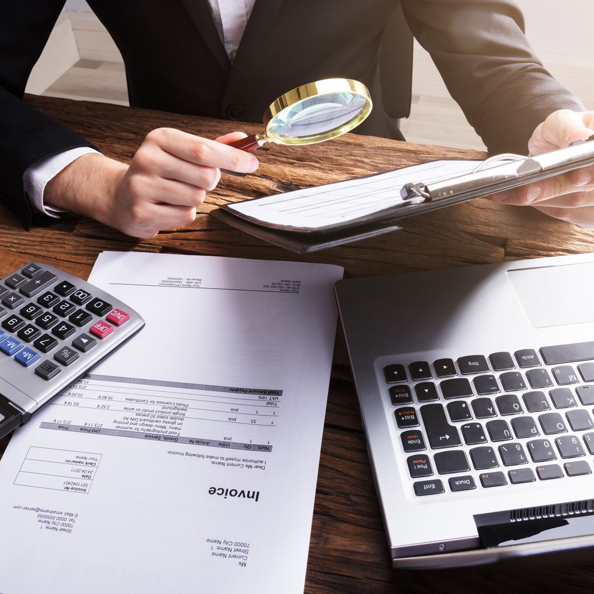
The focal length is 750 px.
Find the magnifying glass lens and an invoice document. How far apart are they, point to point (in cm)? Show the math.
Magnifying glass lens: pixel (316, 114), depth: about 62.3 cm
Invoice document: pixel (348, 197), depth: about 52.1 cm
Offset in the image plane: about 7.9 cm
Depth offset = 62.3 - 52.1 = 10.2 cm
Straight-line distance = sqrt(offset in the image plane^2 + depth offset^2) = sqrt(7.9^2 + 10.2^2) = 12.9 cm
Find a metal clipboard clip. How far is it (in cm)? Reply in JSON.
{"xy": [510, 169], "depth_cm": 45.3}
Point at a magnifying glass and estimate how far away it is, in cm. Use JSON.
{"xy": [313, 114], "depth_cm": 62.1}
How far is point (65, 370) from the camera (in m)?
0.51
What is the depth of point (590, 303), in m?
0.52
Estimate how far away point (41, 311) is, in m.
0.55
